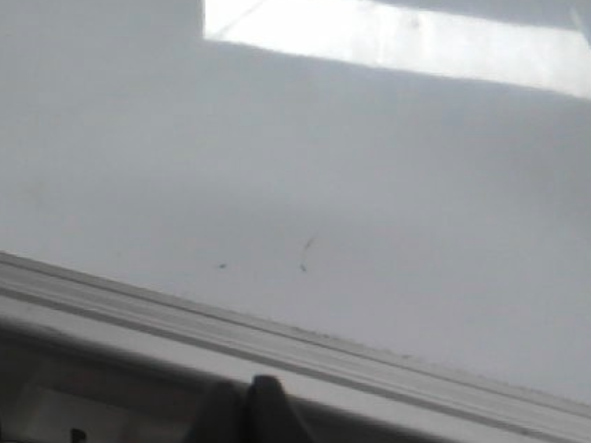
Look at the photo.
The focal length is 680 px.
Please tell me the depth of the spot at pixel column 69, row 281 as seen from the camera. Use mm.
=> 187 mm or so.
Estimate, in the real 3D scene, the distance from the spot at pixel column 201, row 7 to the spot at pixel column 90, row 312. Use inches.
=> About 3.8 in apart.
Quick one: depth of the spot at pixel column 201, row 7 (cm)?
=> Its depth is about 20.7 cm.
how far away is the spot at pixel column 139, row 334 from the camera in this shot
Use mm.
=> It's about 183 mm away.
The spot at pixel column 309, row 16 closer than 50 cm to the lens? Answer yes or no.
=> Yes
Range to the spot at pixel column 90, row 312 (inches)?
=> 7.3 in, roughly.
